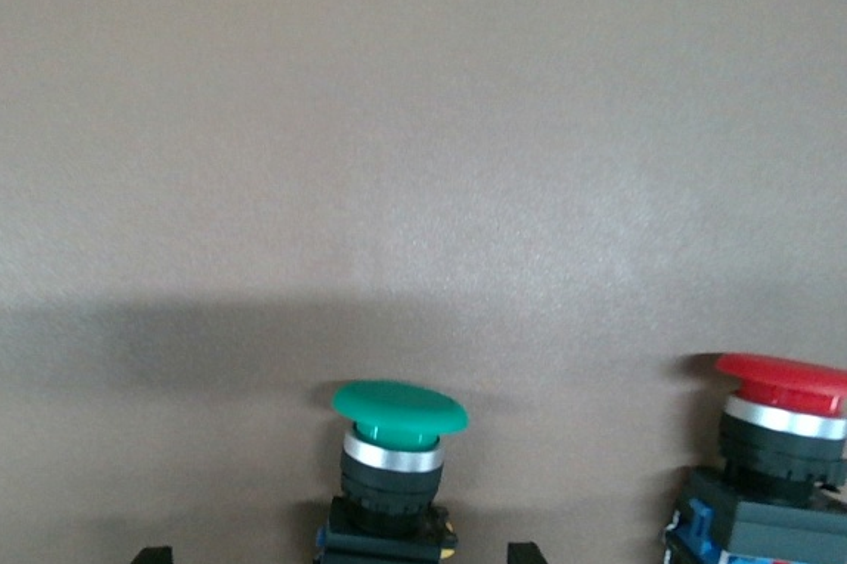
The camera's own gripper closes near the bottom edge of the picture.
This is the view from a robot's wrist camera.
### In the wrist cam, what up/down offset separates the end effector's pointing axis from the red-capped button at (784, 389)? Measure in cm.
5.0 cm up.

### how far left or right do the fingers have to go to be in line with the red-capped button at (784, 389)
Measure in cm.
11.9 cm to the right.

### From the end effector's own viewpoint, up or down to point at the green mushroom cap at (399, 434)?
Up.

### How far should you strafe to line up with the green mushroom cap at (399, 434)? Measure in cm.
1.6 cm to the right.

